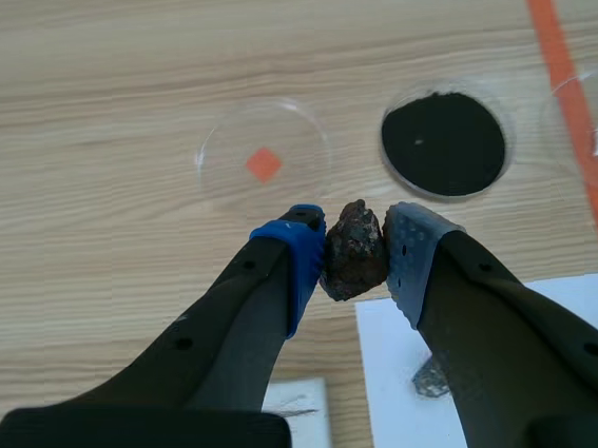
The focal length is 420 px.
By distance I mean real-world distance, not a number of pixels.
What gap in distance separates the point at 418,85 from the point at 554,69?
0.329 ft

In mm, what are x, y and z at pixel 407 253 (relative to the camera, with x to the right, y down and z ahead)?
(32, 9, 121)

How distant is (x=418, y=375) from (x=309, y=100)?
197 mm

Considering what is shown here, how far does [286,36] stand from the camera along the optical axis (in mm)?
317

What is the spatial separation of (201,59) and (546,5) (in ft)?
0.88

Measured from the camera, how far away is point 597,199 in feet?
0.85

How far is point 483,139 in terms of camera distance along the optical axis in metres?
0.28

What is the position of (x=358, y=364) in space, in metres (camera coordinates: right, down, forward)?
(0.035, 0.083, 0.244)

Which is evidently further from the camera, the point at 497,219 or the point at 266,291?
the point at 497,219

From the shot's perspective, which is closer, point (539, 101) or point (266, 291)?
point (266, 291)

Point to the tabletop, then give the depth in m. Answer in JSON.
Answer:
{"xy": [104, 90], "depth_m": 0.316}

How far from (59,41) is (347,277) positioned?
330 mm

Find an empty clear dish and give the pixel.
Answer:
(264,158)

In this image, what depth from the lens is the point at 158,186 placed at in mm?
289

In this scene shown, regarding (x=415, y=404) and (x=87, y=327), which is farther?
(x=87, y=327)

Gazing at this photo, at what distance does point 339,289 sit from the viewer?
0.13 m

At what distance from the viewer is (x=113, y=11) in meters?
0.34

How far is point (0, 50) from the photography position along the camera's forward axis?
0.34 m

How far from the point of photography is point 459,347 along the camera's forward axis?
0.327 ft
